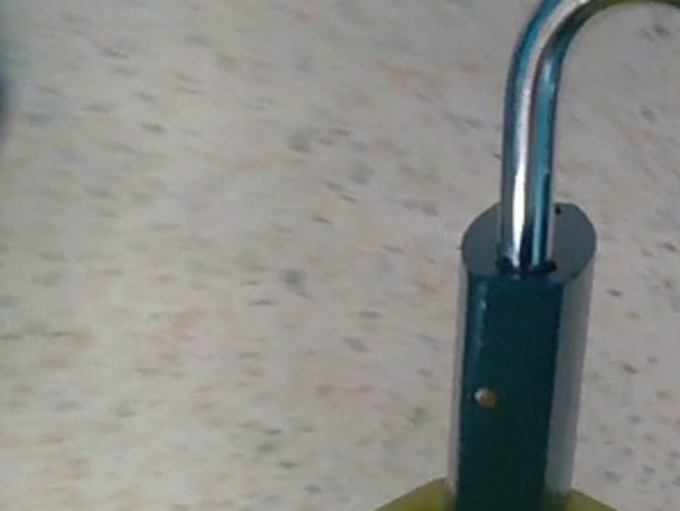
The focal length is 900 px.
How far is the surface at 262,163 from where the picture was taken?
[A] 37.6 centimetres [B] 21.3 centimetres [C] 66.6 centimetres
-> B
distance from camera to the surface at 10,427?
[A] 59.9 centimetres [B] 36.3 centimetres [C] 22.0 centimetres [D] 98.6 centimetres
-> C
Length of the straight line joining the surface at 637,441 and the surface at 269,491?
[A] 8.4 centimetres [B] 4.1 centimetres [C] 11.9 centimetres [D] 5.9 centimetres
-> A
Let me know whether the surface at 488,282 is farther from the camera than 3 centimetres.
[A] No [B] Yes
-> B
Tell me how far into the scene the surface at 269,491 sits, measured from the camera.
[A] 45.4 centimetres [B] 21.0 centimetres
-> B
